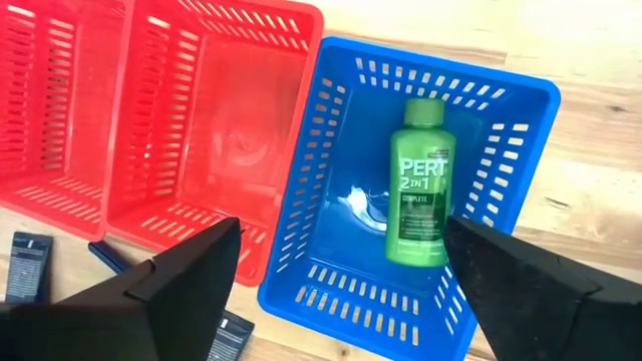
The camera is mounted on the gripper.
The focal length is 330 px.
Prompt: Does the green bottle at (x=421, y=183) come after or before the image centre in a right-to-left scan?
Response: before

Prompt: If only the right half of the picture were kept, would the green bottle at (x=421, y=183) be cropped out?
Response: no

